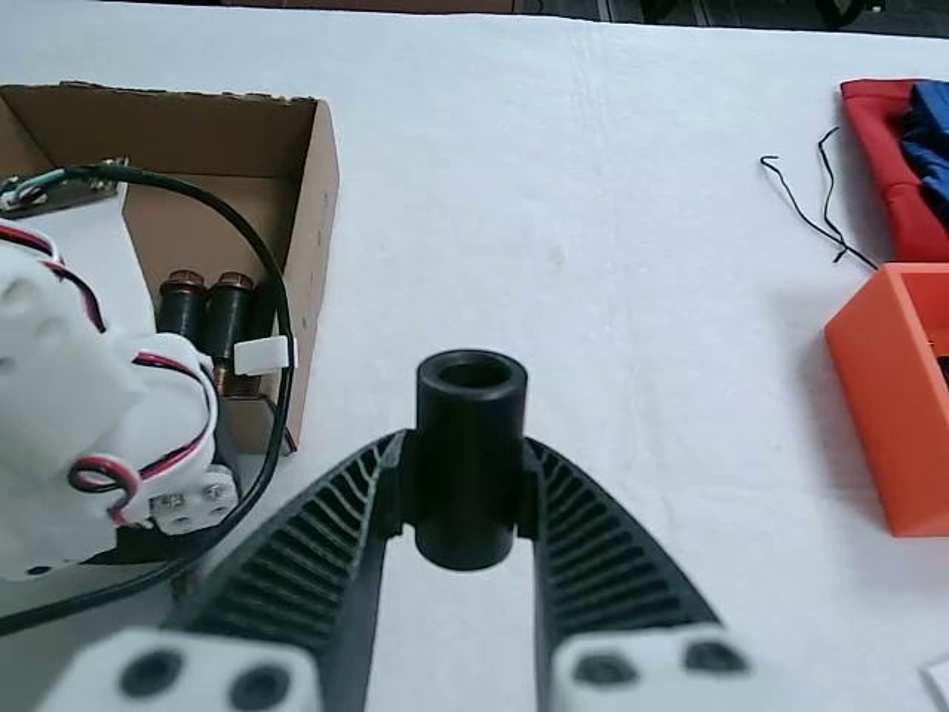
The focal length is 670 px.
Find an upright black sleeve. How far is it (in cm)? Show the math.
Location: (470, 417)
Opposite edges: (414, 458), (524, 463)
Apparent size = √((524 - 414)² + (463 - 458)²) = 110 px
True size ≈ 2.2 cm
Depth = focal length · true size / apparent size = 670 · 2.2 / 110 = 13.4 cm
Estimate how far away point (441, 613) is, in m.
0.247
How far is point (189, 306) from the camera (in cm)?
29.2
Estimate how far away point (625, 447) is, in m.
0.287
